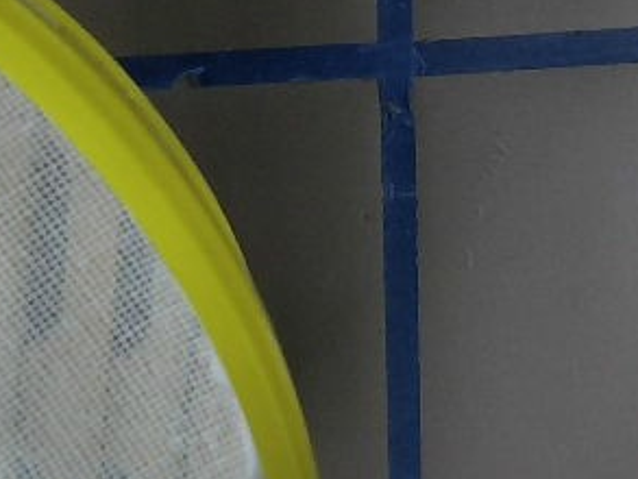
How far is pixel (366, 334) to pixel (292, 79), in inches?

Just about 3.1 in.

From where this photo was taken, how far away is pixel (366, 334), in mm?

Close to 306 mm.

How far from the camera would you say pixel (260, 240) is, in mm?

The camera is 296 mm from pixel (260, 240).

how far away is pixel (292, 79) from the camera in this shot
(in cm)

Roughly 28.6 cm.

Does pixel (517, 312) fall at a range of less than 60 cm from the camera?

yes

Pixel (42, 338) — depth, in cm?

Roughly 16.7 cm.

